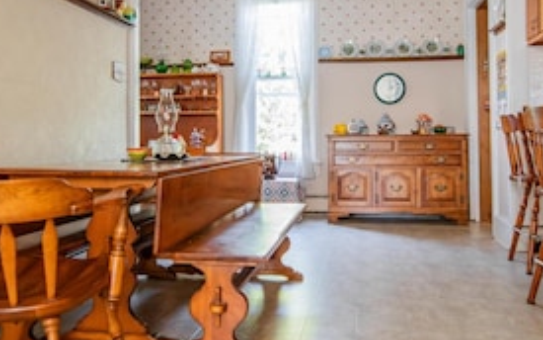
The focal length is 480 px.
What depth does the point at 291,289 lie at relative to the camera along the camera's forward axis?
9.42 ft

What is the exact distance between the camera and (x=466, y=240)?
14.2 feet

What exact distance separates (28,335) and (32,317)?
0.80 m

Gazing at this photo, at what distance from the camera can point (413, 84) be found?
18.4 ft

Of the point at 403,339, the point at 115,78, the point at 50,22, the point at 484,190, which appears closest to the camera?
the point at 403,339

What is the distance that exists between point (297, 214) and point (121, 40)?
6.33ft

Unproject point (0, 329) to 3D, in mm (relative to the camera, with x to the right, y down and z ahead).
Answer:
(-1067, 612, 1922)

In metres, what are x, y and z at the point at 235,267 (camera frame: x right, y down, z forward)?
(-0.15, 0.37, 1.92)

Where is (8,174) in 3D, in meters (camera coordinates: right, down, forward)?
(-1.01, 0.01, 1.82)

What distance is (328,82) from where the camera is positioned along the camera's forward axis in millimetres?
5759

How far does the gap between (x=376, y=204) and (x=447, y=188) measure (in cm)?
74

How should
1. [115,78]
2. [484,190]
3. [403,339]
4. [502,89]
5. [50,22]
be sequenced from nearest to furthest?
1. [403,339]
2. [50,22]
3. [115,78]
4. [502,89]
5. [484,190]

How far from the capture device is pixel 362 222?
5.32 m

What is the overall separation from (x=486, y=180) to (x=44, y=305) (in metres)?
4.74

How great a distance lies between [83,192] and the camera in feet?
4.34

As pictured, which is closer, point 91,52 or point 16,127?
point 16,127

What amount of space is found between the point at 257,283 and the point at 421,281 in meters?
1.00

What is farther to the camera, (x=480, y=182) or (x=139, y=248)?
(x=480, y=182)

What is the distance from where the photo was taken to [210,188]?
236 centimetres

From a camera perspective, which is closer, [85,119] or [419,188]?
[85,119]

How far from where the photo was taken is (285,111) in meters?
5.95

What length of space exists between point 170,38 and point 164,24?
0.65 ft

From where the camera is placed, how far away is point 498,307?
8.45ft
